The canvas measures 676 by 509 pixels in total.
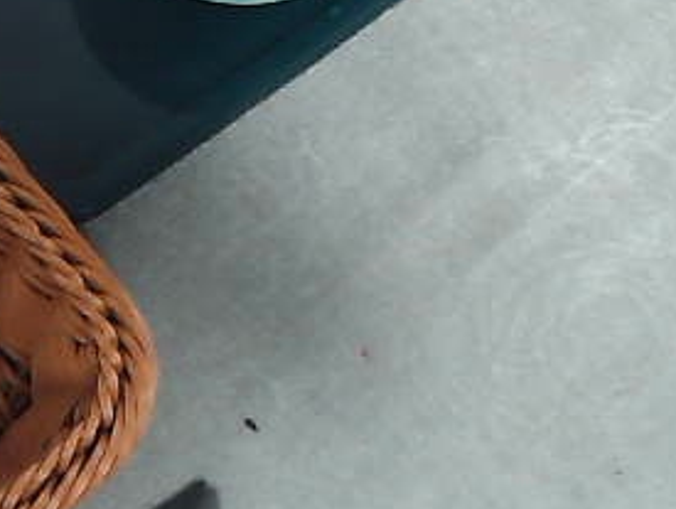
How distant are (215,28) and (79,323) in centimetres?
13.8

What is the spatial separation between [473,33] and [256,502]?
0.19 metres

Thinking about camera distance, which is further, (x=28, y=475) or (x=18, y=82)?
(x=18, y=82)

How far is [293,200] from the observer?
0.39m

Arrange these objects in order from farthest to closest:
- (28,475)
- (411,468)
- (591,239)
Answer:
(591,239) > (411,468) > (28,475)

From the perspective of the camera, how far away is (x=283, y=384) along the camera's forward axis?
1.222 feet

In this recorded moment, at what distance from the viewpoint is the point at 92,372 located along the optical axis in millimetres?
307

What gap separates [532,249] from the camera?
393mm

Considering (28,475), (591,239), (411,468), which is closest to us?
(28,475)

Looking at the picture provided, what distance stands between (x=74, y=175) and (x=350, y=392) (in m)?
0.12

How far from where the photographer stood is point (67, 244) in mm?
312

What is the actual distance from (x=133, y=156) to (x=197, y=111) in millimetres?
26

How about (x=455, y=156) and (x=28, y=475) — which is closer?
(x=28, y=475)

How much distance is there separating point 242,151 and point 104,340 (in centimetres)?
10.9

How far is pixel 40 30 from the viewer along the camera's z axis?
396 millimetres

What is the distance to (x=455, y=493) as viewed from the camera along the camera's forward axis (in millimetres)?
368

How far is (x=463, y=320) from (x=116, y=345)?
0.13 m

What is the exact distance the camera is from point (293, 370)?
374mm

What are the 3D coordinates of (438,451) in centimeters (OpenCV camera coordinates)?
(3.3, 6.6, 37.1)

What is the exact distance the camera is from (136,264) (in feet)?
1.24

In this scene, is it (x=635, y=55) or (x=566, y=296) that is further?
(x=635, y=55)

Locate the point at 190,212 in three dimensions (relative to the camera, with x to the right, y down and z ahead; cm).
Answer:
(-4.9, -1.4, 38.5)

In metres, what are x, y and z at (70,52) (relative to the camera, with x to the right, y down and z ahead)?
(-0.090, -0.068, 0.394)
